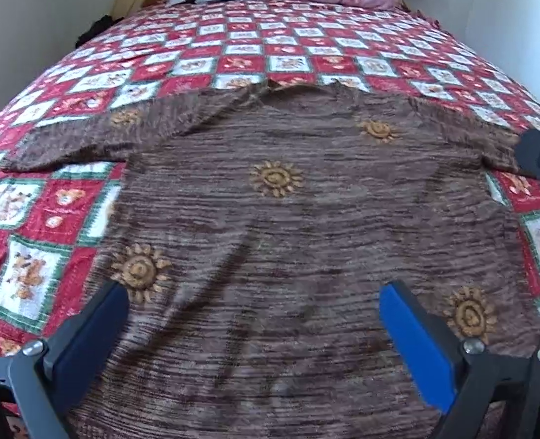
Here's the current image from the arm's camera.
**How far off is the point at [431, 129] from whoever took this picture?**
13.6in.

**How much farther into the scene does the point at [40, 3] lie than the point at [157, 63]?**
21.0in.

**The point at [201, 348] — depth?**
7.5in.

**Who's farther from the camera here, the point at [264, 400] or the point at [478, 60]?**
The point at [478, 60].

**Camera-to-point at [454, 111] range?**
15.2in.

